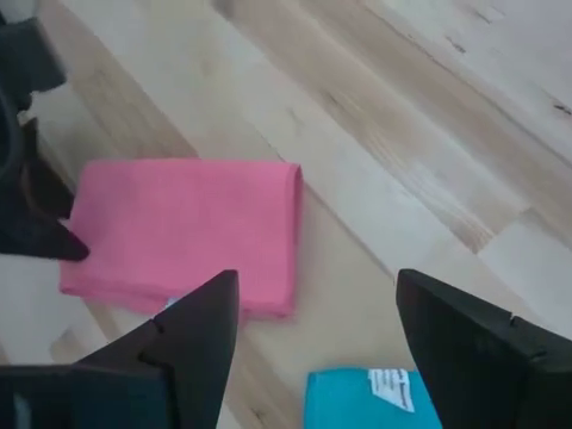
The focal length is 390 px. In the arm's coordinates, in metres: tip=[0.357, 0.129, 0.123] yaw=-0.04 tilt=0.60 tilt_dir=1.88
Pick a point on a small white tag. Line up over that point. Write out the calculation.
Small white tag: at (390, 380)
Where the gripper would land: (349, 289)
Offset right in the picture ≈ 0.021 m
Offset up in the picture ≈ -0.051 m
Picture right, in the arm's axes = (cos(yaw), sin(yaw)) = (cos(-0.04), sin(-0.04)) = (0.999, -0.040)
Picture up, in the arm's axes = (-sin(yaw), cos(yaw)) = (0.040, 0.999)
Move = offset right · picture right + offset up · picture up = 0.021 · (0.999, -0.040) + (-0.051) · (0.040, 0.999) = (0.019, -0.052) m
New position = tip + move = (0.357, 0.129) + (0.019, -0.052) = (0.376, 0.077) m
Distance to move = √(0.019² + (-0.052)²) = 0.055 m
Lined up before moving (within 0.02 m)? 0.055 ≥ 0.02, so no
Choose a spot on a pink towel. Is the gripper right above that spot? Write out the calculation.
Pink towel: at (178, 219)
Where the gripper would land: (349, 289)
Offset right in the picture ≈ -0.107 m
Offset up in the picture ≈ 0.044 m
Picture right, in the arm's axes = (cos(yaw), sin(yaw)) = (cos(-0.04), sin(-0.04)) = (0.999, -0.040)
Picture up, in the arm's axes = (-sin(yaw), cos(yaw)) = (0.040, 0.999)
Move = offset right · picture right + offset up · picture up = -0.107 · (0.999, -0.040) + 0.044 · (0.040, 0.999) = (-0.105, 0.048) m
New position = tip + move = (0.357, 0.129) + (-0.105, 0.048) = (0.252, 0.177) m
Distance to move = √((-0.105)² + 0.048²) = 0.115 m
Lined up (within 0.02 m)? 0.115 ≥ 0.02, so no
